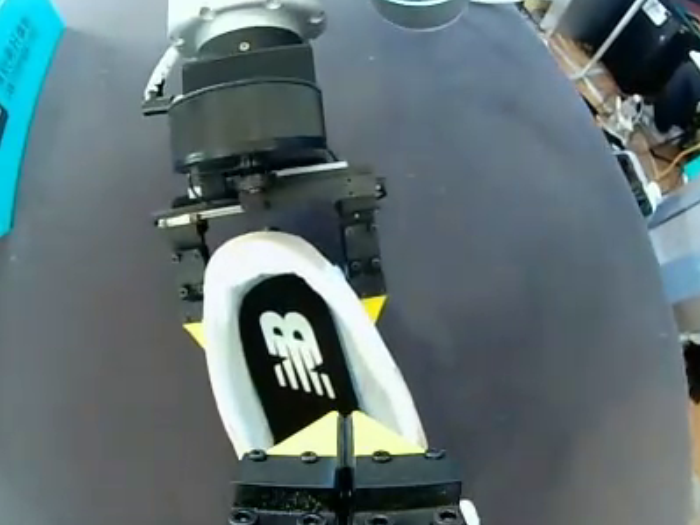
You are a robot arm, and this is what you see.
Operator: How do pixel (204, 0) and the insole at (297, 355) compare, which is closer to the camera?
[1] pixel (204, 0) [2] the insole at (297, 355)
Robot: 1
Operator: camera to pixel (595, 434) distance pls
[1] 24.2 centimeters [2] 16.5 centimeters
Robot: 1
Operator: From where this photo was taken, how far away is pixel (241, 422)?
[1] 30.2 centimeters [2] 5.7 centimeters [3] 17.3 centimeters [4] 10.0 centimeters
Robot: 3
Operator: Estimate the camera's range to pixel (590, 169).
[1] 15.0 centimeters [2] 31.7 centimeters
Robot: 2
